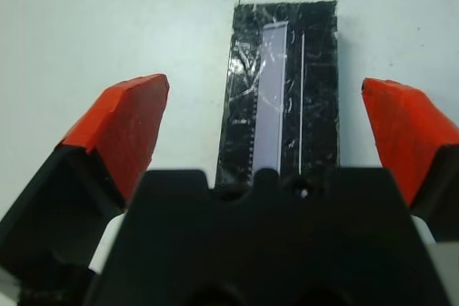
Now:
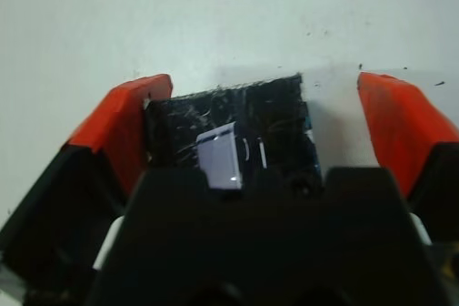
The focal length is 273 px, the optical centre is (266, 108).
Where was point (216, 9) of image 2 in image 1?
out of view
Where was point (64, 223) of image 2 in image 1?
on the gripper
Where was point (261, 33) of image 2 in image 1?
out of view
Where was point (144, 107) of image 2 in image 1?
on the gripper
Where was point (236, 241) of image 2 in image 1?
on the gripper
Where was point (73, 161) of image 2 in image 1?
on the gripper
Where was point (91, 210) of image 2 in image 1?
on the gripper
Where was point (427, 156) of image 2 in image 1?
on the gripper
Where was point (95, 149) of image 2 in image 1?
on the gripper
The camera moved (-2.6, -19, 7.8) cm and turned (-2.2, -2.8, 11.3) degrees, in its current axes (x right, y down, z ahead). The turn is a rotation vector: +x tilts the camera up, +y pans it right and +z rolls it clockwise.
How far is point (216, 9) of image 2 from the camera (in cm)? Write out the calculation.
Same point in image 1: out of view, so can't triangulate
Estimated depth ≈ 14.9 cm
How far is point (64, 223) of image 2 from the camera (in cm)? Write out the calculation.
Same point in image 1: it moves with the camera, so can't triangulate
Estimated depth ≈ 6.7 cm
